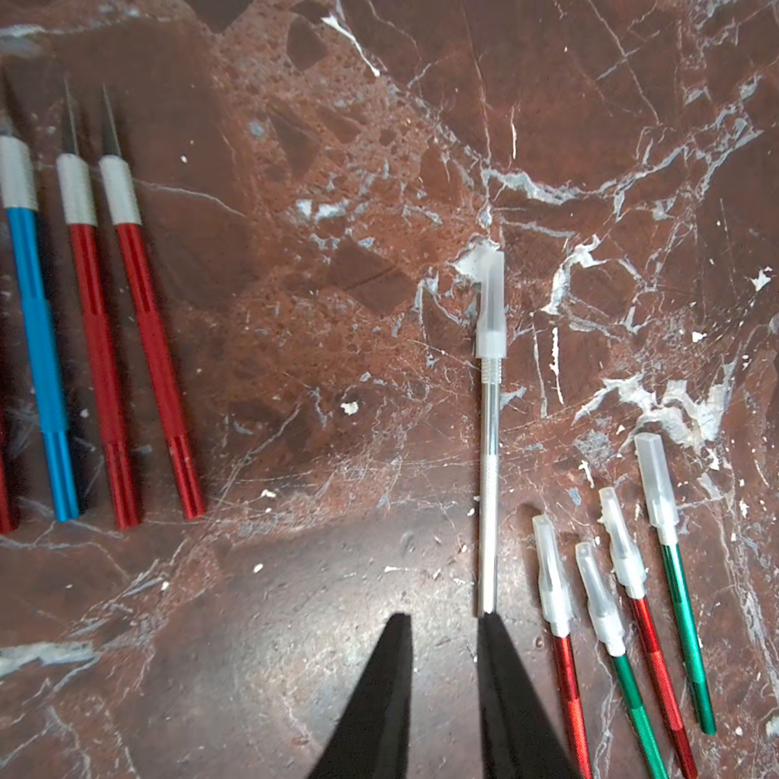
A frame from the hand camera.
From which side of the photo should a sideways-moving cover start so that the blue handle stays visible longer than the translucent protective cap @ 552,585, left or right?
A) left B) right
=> B
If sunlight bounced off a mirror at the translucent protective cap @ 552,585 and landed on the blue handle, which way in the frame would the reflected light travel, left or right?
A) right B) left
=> B
